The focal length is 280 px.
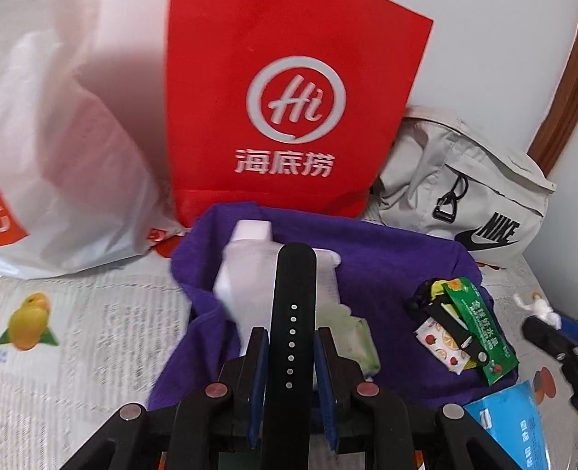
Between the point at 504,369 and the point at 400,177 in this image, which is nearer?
the point at 504,369

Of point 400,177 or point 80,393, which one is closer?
point 80,393

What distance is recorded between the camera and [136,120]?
29.2cm

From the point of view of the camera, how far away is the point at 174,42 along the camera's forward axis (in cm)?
17.0

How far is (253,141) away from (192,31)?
0.118 metres

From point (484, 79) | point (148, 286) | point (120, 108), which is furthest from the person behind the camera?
point (484, 79)

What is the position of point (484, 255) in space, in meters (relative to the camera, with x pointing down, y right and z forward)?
(0.024, 0.299, 0.358)

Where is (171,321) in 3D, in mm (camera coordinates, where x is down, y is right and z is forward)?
(76, -106, 231)

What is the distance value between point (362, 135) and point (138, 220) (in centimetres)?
23.9

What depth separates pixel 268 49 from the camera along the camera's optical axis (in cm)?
19.1

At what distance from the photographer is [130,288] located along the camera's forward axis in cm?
24.2

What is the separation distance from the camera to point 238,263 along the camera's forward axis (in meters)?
0.219

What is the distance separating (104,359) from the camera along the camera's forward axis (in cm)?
18.8

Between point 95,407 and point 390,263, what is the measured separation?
1.133 ft

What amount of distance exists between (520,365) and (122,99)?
61.7cm

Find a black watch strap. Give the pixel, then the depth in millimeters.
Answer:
[290,345], 119 millimeters

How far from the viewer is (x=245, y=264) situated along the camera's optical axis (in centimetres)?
22.0

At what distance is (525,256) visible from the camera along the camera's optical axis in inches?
21.12
